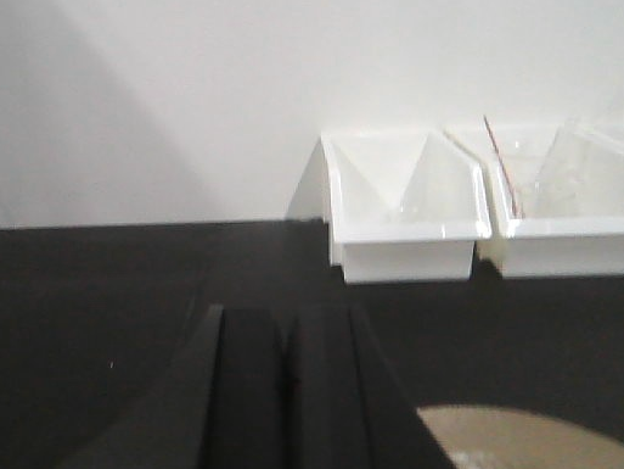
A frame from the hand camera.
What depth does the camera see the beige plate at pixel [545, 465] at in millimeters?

330 millimetres.

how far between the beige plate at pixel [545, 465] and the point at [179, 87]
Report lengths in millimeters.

606 millimetres.

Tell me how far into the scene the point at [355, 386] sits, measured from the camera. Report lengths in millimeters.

89 millimetres.

